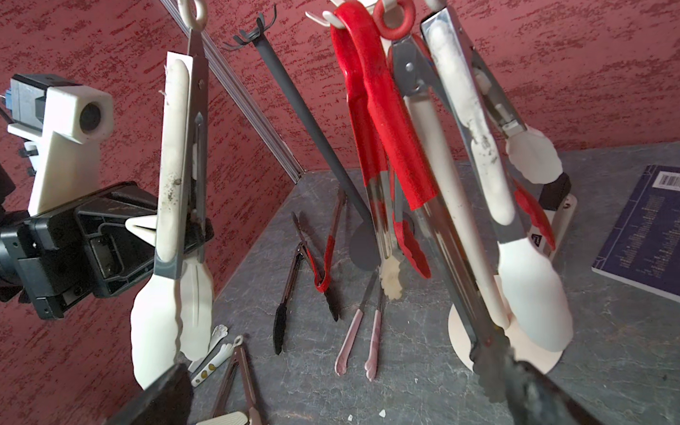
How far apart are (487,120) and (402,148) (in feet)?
0.17

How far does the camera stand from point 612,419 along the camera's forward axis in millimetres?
323

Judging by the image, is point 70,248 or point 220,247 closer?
point 70,248

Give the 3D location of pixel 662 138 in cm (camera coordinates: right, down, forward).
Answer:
(48.4, -10.4, 47.3)

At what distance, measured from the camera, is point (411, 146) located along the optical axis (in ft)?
0.66

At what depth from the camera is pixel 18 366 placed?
0.62m

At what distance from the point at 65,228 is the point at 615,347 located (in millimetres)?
519

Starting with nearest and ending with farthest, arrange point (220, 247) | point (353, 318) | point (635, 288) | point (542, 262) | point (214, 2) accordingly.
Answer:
point (542, 262) → point (635, 288) → point (353, 318) → point (214, 2) → point (220, 247)

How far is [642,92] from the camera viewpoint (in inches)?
17.37

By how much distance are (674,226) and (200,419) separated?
0.76m

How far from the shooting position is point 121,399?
2.432 feet

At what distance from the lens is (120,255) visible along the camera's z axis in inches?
9.30

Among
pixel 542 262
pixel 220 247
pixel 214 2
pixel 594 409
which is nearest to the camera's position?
pixel 542 262

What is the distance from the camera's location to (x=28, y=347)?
24.56 inches

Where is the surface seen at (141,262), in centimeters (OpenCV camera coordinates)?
(-14.8, 3.4, 24.4)

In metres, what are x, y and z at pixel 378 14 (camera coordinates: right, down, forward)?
(0.021, -0.099, 0.169)

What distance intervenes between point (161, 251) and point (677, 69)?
2.028 feet

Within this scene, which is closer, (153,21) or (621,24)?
(621,24)

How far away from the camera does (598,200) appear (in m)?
0.47

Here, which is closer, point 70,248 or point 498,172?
point 498,172

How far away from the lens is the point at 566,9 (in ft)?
1.36

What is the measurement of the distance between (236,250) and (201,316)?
2.336 feet
